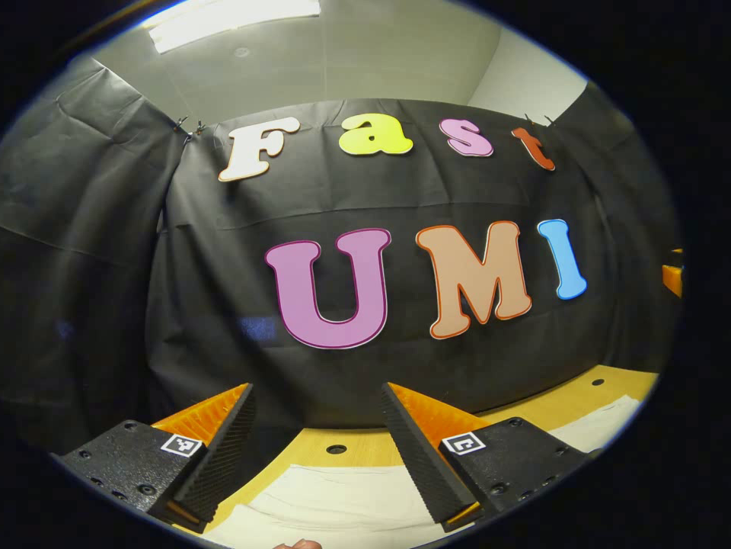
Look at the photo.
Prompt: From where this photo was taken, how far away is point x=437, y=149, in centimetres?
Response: 65.9

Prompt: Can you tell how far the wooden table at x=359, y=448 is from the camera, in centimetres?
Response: 48.6

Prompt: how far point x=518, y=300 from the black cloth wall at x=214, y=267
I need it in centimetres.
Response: 83.0

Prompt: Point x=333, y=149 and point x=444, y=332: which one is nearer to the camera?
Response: point x=444, y=332

